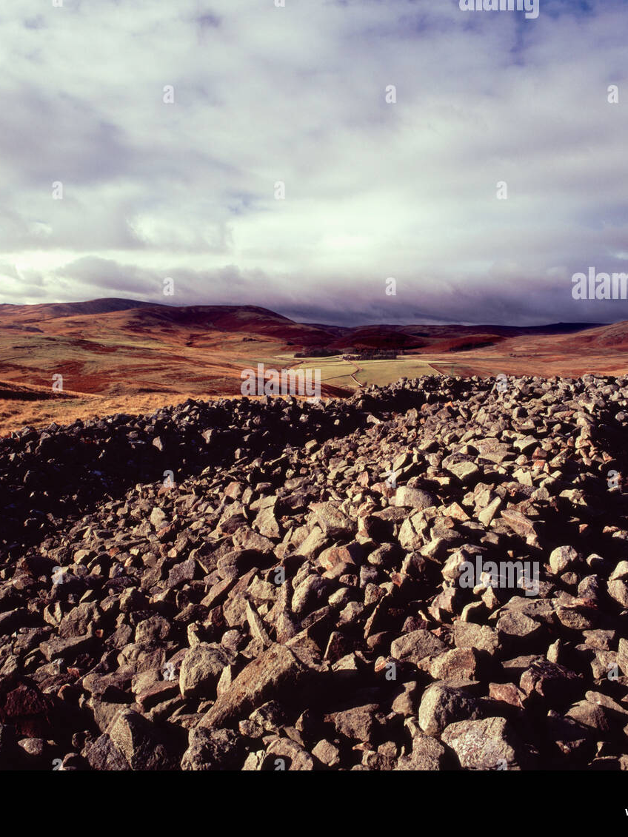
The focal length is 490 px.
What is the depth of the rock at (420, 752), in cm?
365.2
